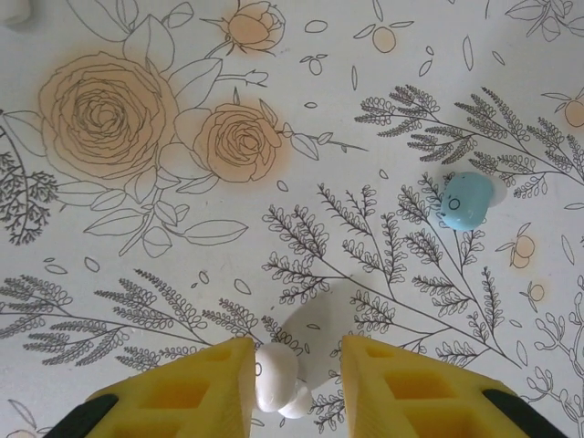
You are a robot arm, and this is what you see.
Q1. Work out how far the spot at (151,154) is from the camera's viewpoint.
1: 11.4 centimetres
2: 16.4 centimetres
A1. 1

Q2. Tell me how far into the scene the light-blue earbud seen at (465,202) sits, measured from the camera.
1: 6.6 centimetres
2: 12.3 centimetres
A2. 2

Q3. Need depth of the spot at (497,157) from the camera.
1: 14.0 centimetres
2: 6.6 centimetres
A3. 1

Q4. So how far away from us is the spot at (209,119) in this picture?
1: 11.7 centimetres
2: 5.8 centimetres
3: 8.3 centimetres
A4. 1

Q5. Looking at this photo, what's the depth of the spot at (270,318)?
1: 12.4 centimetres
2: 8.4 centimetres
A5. 1

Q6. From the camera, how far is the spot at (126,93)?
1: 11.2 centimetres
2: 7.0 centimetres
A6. 1

